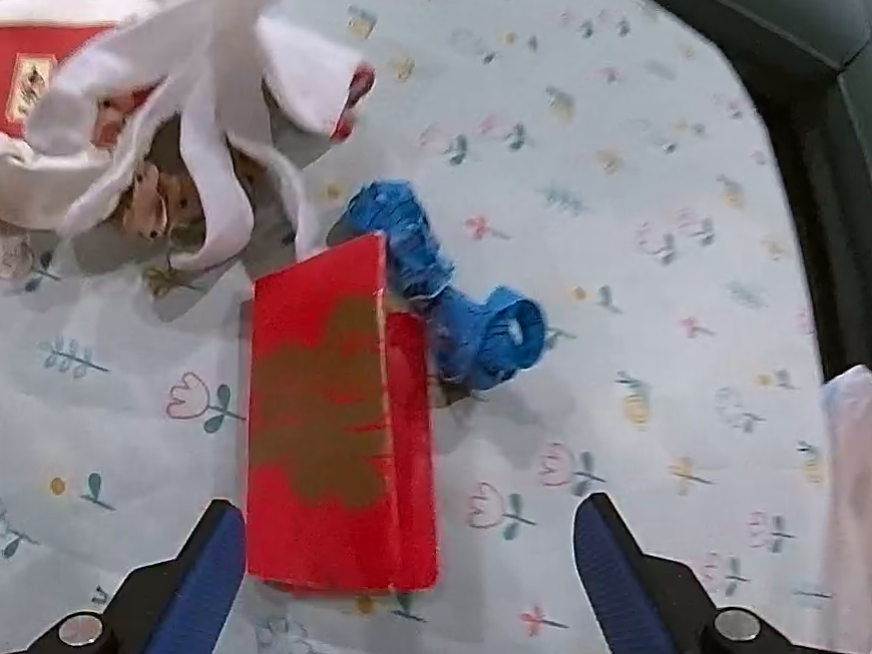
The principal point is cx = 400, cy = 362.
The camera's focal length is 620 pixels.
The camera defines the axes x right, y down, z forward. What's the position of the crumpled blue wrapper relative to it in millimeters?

(15, -11, 186)

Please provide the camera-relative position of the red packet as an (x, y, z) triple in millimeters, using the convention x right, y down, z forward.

(-17, 21, 155)

